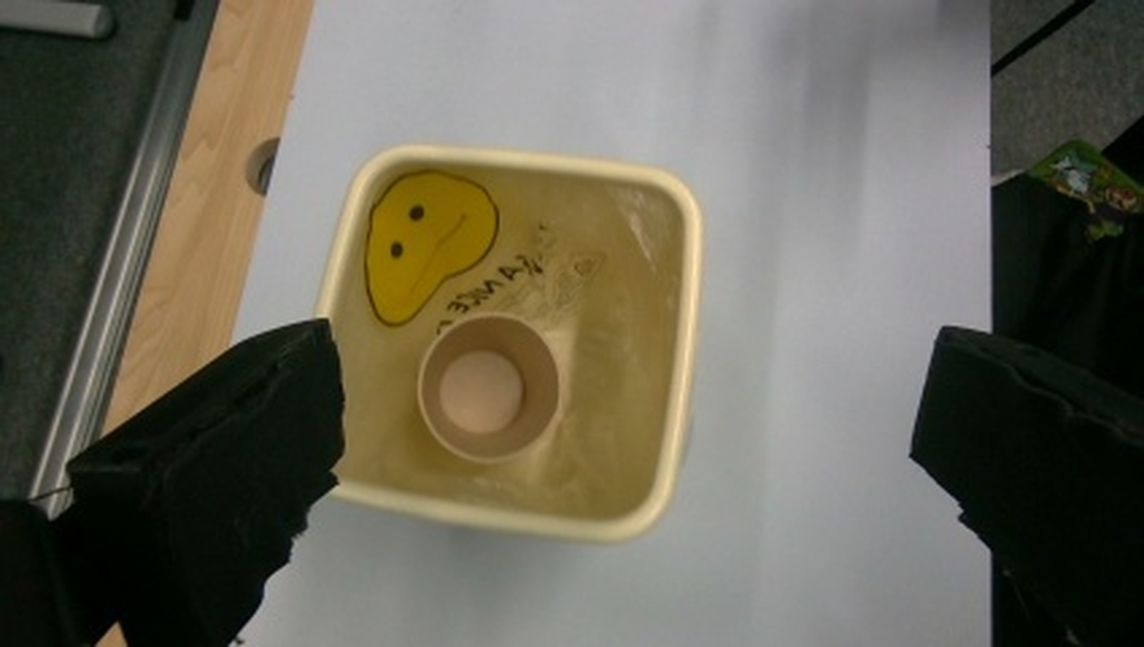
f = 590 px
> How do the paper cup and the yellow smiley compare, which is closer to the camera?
the yellow smiley
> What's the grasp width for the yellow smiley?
approx. 68 millimeters
